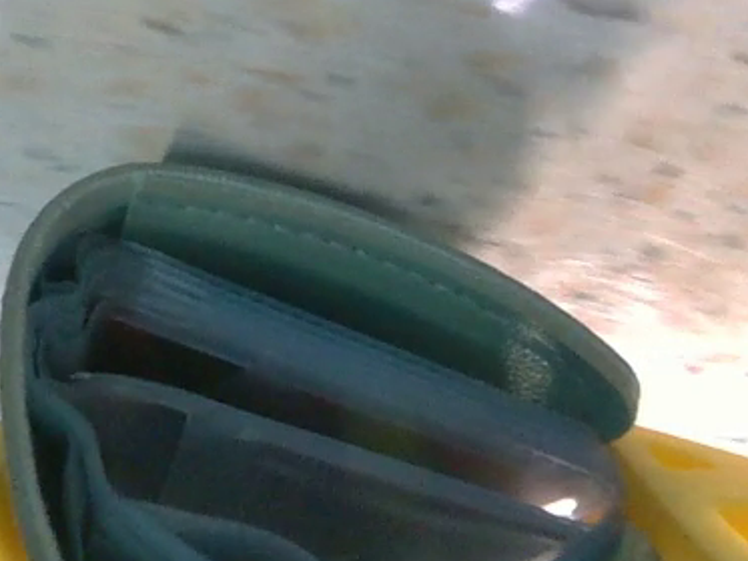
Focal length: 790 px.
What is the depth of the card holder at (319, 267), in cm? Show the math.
Actual size ≈ 6.6 cm
Opposite edges: (1, 405), (636, 405)
Size in pixels = 636 − 1 = 635 px
Distance = focal length × actual size / size in pixels = 790 × 6.6 / 635 = 8.2 cm
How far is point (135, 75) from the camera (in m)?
0.077
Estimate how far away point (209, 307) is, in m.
0.078
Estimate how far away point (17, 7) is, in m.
0.073
